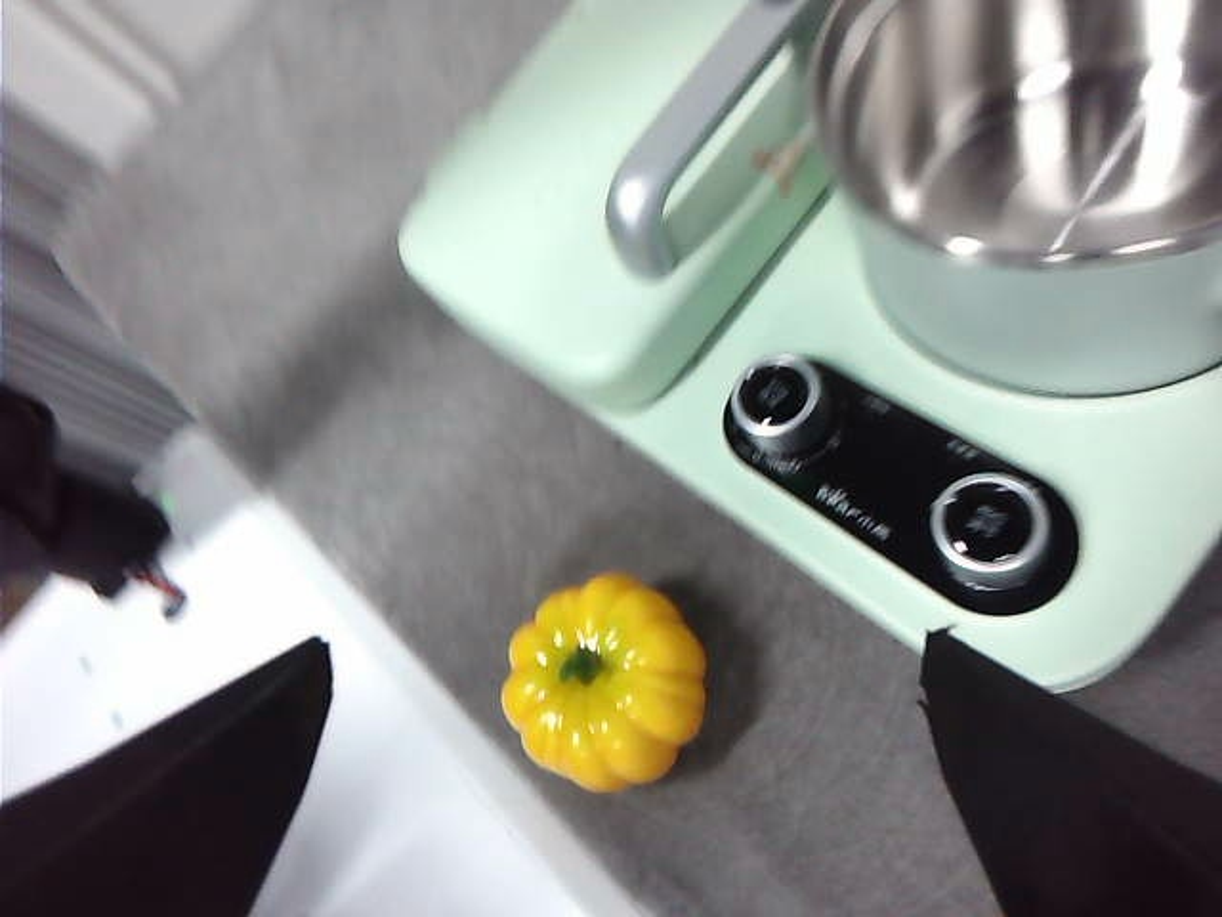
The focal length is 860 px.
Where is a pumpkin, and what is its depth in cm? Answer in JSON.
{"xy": [608, 682], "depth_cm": 31.9}
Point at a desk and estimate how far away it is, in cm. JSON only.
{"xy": [480, 459], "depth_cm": 45.3}
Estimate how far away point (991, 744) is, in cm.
10.1
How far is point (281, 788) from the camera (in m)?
0.108
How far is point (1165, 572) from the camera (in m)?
0.258
